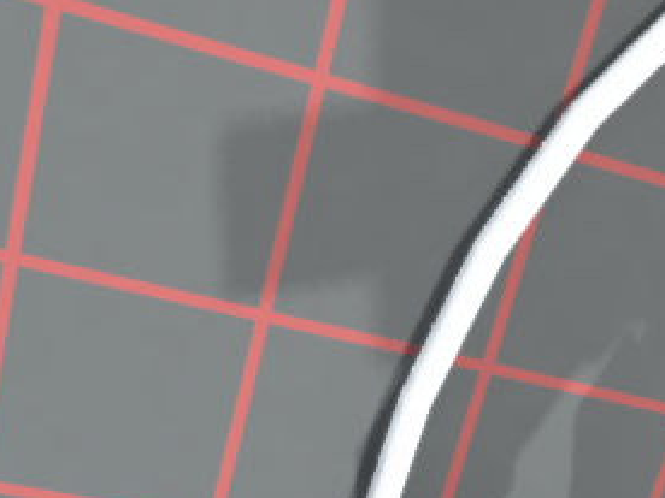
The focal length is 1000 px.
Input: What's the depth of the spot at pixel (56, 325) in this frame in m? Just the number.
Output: 0.126
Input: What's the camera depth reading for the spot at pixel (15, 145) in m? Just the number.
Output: 0.122
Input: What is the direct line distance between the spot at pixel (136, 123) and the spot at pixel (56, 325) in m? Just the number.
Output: 0.026
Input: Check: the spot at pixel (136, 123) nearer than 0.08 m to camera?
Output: no
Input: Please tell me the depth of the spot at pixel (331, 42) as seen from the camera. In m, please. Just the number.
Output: 0.120
